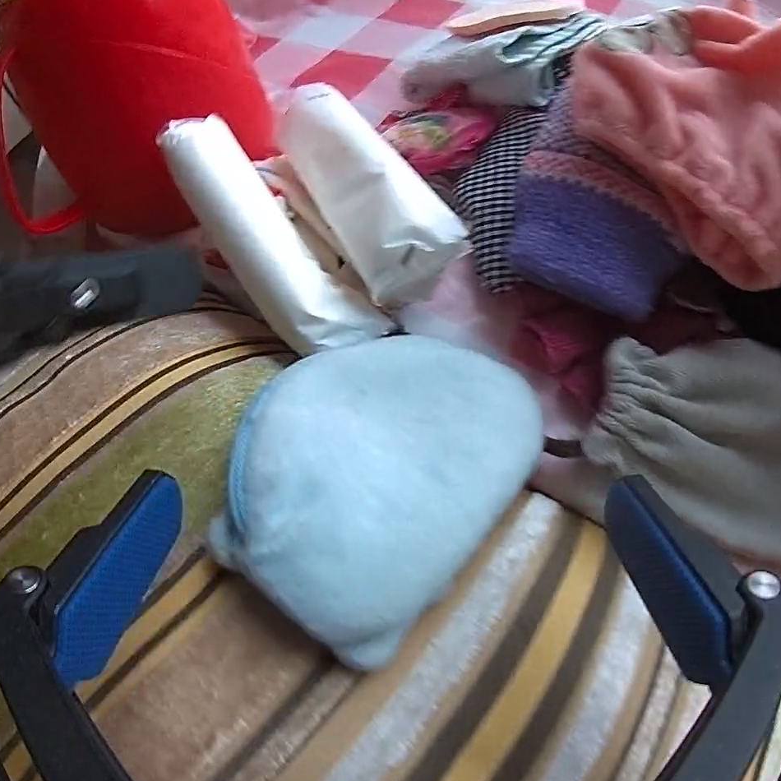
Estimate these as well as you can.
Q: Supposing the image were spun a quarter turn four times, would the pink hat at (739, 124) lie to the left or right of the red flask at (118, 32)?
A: Right.
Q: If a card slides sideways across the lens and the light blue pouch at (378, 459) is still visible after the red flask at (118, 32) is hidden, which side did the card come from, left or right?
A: Left.
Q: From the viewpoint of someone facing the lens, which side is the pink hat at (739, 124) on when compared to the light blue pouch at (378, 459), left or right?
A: Left.
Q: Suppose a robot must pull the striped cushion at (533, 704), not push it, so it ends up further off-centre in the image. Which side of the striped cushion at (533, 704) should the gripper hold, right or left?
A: Right.
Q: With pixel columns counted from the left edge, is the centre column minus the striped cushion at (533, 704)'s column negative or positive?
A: Negative.
